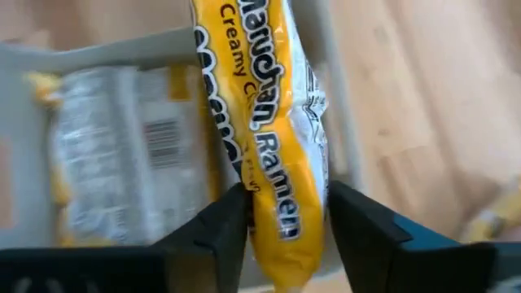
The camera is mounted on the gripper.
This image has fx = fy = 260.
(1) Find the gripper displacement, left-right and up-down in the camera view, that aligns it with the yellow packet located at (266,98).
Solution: 1.1 centimetres left, 3.9 centimetres up
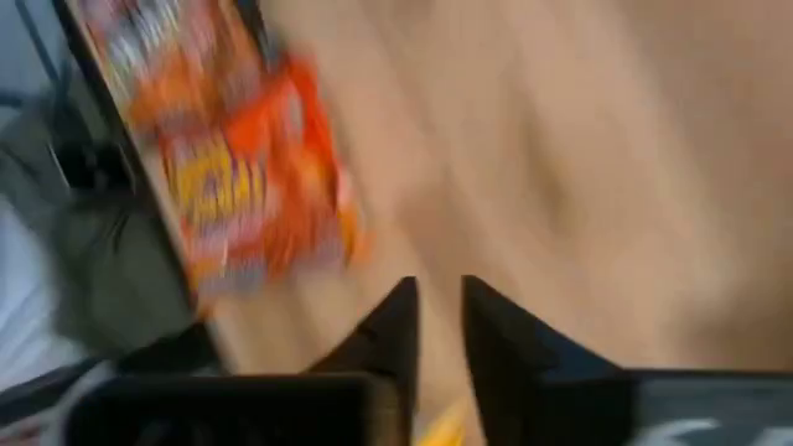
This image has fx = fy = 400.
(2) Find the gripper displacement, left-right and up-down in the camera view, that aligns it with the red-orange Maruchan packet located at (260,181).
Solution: 8.9 centimetres left, 0.2 centimetres up
